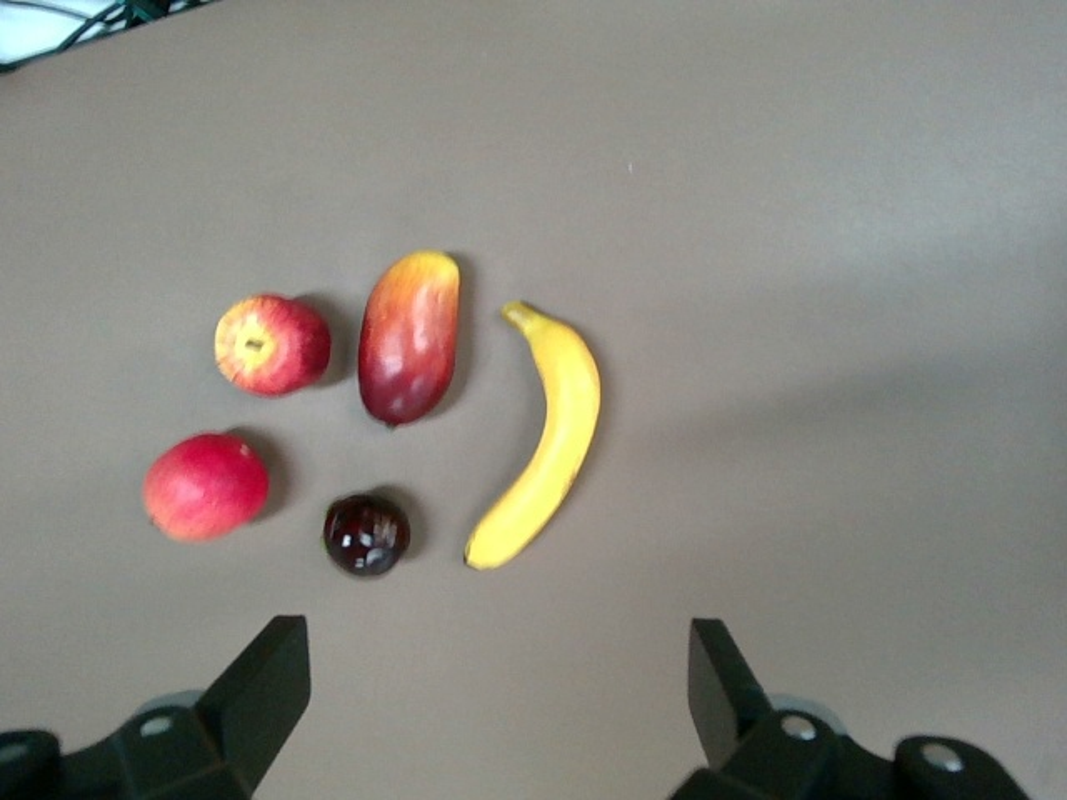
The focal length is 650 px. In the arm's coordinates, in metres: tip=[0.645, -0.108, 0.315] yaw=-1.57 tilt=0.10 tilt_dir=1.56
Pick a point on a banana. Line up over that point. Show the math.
Banana: pixel (547, 442)
Where the gripper would land: (564, 463)
Error right in the picture ~ -0.011 m
Error up in the picture ~ 0.014 m
Picture right, in the arm's axes = (cos(yaw), sin(yaw)) = (cos(-1.57), sin(-1.57)) = (0.001, -1.000)
Picture up, in the arm's axes = (-sin(yaw), cos(yaw)) = (1.000, 0.001)
Move = error right * picture right + error up * picture up = -0.011 * (0.001, -1.000) + 0.014 * (1.000, 0.001) = (0.014, 0.011) m
Target = tip + move = (0.645, -0.108) + (0.014, 0.011) = (0.659, -0.097) m
Distance to move = sqrt(0.014**2 + 0.011**2) = 0.018 m
Lined up to begin with (within 0.02 m)? 0.018 < 0.02, so yes
